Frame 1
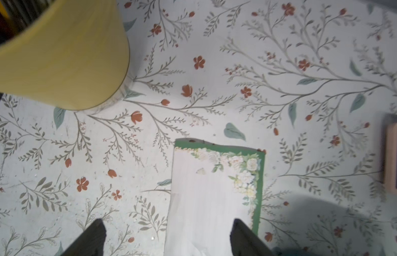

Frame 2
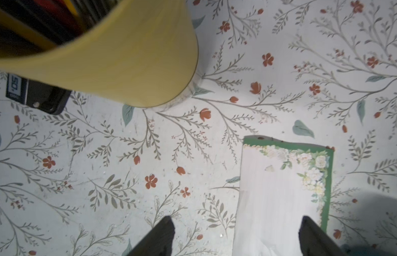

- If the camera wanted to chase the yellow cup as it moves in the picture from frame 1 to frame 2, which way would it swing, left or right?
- right
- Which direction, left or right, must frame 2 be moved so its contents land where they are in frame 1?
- left
